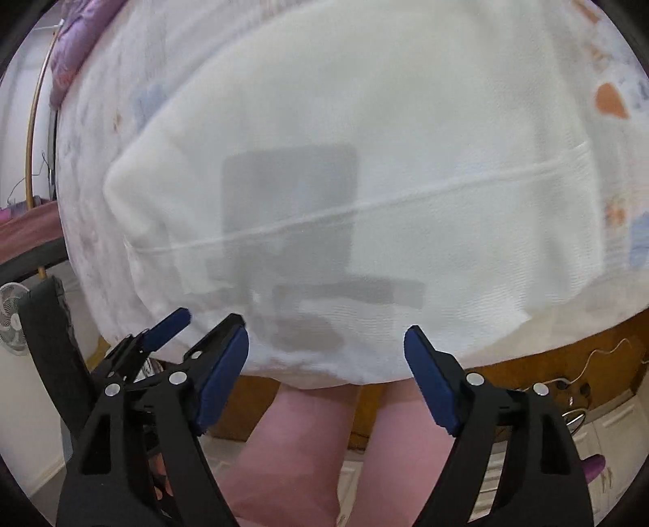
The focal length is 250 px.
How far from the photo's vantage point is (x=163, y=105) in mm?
169

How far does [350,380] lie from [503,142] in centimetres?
21.3

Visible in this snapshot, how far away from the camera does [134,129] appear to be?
192mm

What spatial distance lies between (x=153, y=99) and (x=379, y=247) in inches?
10.33

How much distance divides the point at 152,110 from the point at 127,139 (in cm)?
6.4

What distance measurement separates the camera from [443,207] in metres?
0.12

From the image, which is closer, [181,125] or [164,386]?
[164,386]

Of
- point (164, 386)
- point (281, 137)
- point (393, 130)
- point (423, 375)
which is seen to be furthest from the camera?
point (281, 137)

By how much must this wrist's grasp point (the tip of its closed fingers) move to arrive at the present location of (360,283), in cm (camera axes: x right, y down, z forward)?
(2.1, -2.5, 2.5)

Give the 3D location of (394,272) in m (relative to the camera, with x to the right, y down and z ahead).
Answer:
(0.041, 0.004, 0.144)

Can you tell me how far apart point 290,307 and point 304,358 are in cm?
5.6

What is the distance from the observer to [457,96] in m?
0.10

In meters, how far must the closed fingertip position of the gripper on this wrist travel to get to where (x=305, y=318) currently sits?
0.06

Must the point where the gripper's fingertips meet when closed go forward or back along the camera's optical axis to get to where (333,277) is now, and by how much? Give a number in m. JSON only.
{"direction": "forward", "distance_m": 0.030}

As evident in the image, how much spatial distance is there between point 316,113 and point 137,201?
0.23 m

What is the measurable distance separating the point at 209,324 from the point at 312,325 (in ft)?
0.36

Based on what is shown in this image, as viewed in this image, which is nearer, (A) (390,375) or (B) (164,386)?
(B) (164,386)

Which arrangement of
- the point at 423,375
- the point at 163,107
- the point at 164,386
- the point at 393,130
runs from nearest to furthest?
the point at 164,386 < the point at 423,375 < the point at 393,130 < the point at 163,107

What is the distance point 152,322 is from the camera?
287mm

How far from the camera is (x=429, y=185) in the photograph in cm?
12.1

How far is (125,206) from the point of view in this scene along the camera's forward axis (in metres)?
0.24

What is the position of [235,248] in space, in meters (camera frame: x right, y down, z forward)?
(-0.068, -0.013, 0.183)

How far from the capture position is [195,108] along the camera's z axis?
159mm

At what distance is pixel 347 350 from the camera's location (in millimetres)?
187

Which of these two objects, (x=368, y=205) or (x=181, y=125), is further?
(x=181, y=125)

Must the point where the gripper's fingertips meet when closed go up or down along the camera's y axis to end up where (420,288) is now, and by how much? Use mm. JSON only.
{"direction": "up", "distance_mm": 23}

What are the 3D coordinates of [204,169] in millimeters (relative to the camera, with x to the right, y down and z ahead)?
(-96, -77, 175)
